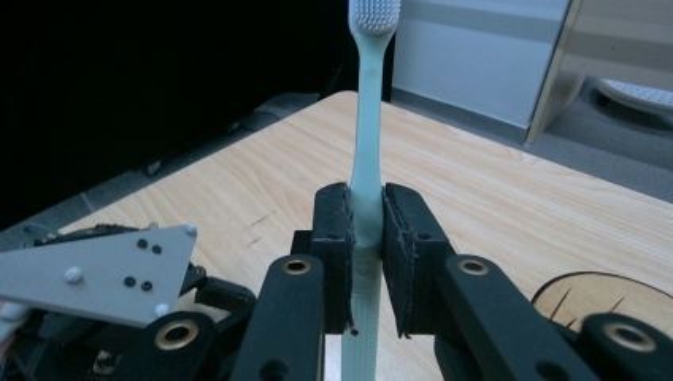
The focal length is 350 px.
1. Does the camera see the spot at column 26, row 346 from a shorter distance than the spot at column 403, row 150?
yes
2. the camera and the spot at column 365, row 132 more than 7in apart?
no
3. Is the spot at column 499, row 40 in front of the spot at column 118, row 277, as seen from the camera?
no
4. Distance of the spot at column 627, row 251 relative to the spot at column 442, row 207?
around 6.2in
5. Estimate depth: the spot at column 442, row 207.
around 13.8in
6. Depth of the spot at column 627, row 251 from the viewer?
around 11.6in
